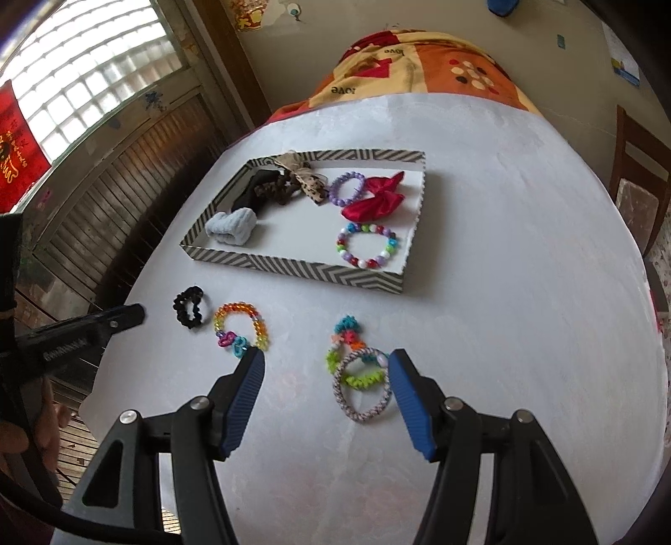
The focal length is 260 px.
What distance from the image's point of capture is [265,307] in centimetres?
28.8

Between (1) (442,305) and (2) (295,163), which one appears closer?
(1) (442,305)

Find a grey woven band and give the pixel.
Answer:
(362, 392)

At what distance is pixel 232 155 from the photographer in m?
0.54

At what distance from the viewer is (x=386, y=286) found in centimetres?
24.7

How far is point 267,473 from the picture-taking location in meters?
0.19

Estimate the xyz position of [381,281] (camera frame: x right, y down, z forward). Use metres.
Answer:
(0.055, -0.005, 0.241)

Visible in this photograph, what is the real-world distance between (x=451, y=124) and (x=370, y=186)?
0.22 meters

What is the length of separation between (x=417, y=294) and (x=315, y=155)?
29.7cm

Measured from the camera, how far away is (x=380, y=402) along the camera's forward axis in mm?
190

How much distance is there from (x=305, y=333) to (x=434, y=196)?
24.8cm

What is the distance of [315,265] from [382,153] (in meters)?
0.23

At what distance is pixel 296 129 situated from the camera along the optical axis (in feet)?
1.54

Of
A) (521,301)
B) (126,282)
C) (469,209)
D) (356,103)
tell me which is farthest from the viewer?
(126,282)

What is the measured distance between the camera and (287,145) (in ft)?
1.53

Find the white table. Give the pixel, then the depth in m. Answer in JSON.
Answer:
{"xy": [503, 251], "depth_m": 0.243}

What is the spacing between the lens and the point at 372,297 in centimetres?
26.0

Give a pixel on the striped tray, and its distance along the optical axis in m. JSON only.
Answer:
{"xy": [293, 268], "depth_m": 0.279}

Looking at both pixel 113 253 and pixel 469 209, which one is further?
pixel 113 253

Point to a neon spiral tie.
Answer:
(350, 356)

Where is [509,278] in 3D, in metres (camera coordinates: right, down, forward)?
(0.199, -0.008, 0.224)
